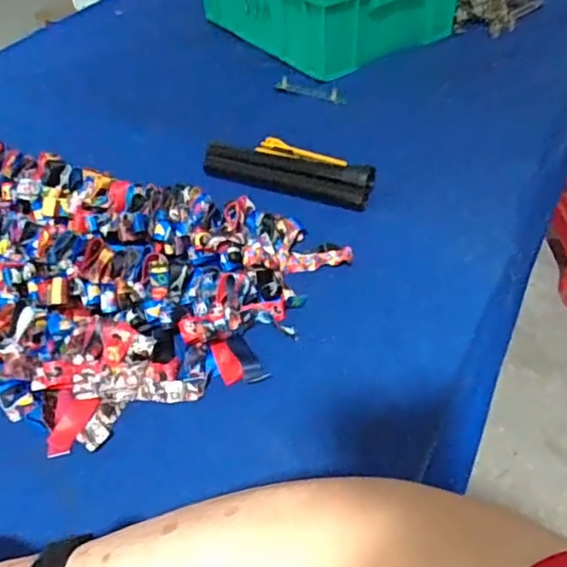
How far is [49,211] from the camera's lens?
0.663 meters

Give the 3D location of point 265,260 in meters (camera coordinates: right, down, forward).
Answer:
(-0.018, -0.025, 0.597)

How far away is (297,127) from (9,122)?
53.2 centimetres

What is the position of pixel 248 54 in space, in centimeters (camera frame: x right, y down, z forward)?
(-6.3, -41.8, 104.4)

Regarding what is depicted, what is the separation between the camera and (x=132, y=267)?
1.970 ft

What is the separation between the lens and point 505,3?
1067mm

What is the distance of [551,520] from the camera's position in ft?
3.798

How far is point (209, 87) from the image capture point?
38.86 inches

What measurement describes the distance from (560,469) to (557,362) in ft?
0.902

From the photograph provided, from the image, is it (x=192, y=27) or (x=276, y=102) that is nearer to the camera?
(x=276, y=102)

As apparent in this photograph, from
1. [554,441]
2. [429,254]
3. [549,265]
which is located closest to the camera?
[429,254]

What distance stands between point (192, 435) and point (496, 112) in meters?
0.621

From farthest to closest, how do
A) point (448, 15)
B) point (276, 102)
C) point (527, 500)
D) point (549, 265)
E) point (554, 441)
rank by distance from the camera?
point (549, 265) → point (554, 441) → point (527, 500) → point (448, 15) → point (276, 102)

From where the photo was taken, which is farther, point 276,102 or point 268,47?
point 268,47

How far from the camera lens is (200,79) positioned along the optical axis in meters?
1.030

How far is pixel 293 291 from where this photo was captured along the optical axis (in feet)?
1.946

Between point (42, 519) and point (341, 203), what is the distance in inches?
18.15

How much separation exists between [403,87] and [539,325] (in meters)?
0.836

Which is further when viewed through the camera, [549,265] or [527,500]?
[549,265]

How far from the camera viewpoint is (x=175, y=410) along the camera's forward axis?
510mm

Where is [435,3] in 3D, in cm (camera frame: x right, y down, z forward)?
(26.1, -47.9, 98.1)

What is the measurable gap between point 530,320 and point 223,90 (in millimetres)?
980

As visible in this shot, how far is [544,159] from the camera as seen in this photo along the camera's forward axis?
2.490 feet
